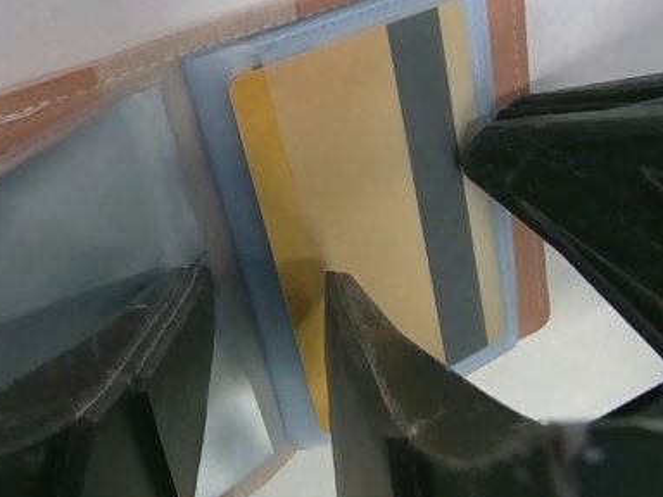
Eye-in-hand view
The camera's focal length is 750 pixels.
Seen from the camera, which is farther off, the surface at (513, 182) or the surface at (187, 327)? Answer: The surface at (513, 182)
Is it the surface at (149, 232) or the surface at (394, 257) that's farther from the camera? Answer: The surface at (394, 257)
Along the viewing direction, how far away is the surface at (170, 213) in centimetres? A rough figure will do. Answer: 15 centimetres
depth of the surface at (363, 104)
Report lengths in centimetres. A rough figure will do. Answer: 16 centimetres
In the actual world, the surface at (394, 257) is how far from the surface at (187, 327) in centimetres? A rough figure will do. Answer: 7 centimetres
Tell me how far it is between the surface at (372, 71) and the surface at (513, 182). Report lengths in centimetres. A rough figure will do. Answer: 4 centimetres
